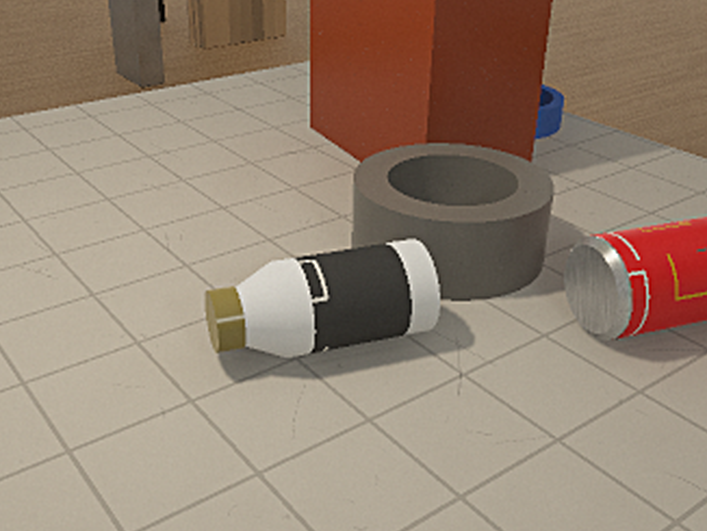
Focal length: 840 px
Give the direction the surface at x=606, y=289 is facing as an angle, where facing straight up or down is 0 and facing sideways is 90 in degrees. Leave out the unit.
89
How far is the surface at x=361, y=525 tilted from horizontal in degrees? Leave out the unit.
0
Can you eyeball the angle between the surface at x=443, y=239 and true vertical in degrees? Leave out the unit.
0
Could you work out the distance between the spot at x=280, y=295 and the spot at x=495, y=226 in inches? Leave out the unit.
5
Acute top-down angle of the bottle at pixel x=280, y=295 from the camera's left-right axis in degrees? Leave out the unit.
21
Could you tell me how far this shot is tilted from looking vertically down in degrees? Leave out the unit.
61
